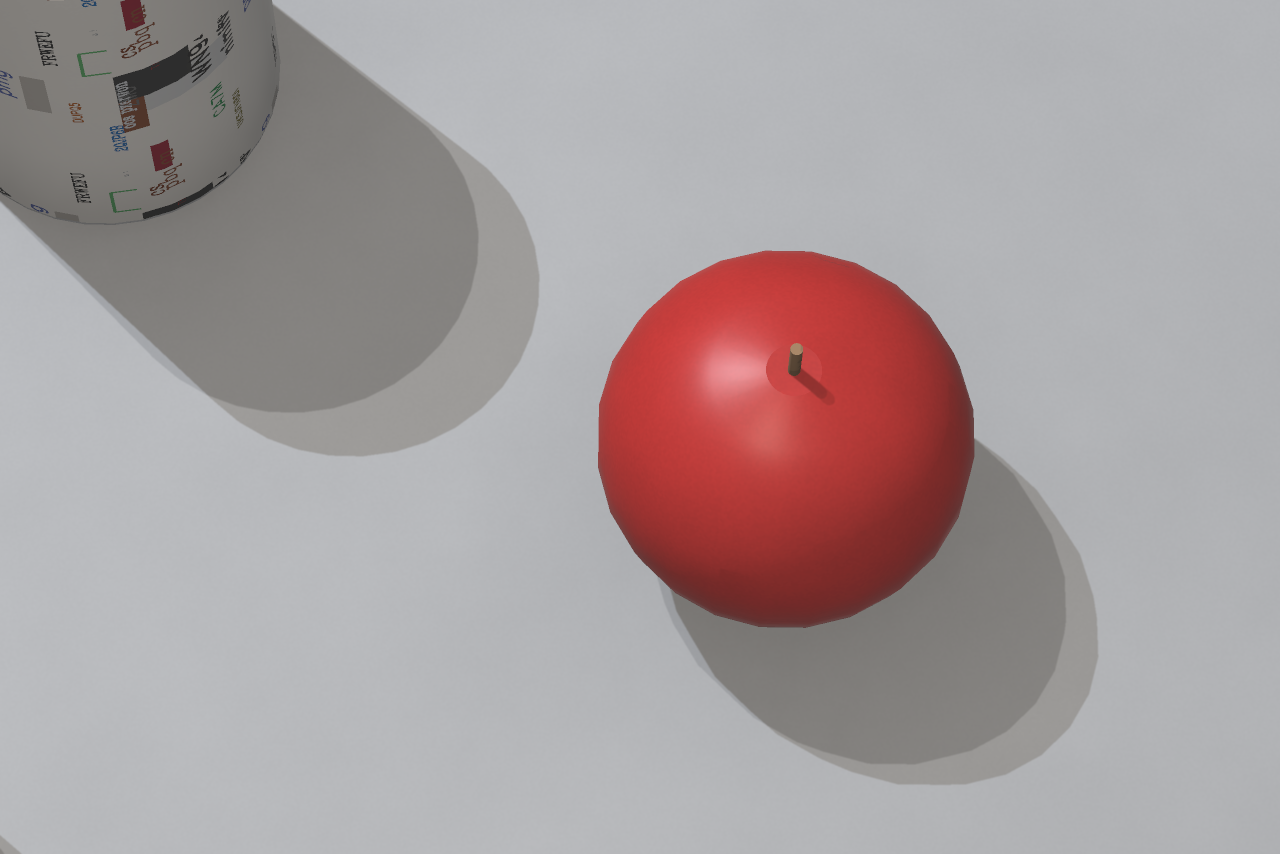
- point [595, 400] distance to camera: 0.884 m
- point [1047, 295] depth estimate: 0.895 m
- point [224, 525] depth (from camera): 0.871 m
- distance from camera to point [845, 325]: 0.816 m
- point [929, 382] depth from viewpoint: 0.820 m
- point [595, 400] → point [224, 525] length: 0.083 m
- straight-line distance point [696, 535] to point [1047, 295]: 0.121 m
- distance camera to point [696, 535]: 0.815 m
